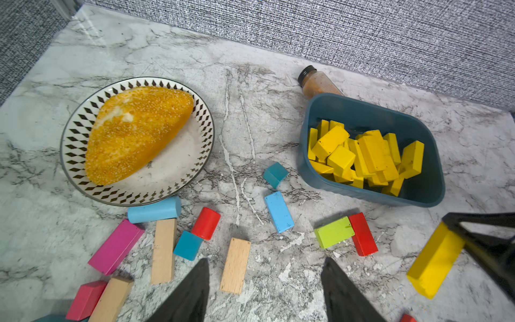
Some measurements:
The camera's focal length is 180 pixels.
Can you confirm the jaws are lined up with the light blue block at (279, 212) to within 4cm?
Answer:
no
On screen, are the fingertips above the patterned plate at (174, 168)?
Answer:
No.
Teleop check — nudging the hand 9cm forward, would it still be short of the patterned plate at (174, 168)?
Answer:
yes
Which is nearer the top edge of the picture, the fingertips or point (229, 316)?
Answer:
The fingertips are nearer the top of the picture than point (229, 316).
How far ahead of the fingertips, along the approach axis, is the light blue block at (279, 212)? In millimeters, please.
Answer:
About 156mm, forward only.
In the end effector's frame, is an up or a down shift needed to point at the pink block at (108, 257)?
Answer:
For pointing at the pink block at (108, 257), the required vertical shift in the end effector's frame is down.
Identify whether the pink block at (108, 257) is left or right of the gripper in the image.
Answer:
Left, judging by the image.
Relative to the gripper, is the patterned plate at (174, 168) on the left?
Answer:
yes
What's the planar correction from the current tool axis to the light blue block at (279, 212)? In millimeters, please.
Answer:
You'd move 26mm to the right and 102mm down.
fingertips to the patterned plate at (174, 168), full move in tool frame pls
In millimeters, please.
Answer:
Move 140mm to the left, 47mm down and 189mm forward.
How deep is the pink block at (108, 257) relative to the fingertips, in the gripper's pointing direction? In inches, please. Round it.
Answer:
Approx. 4in.
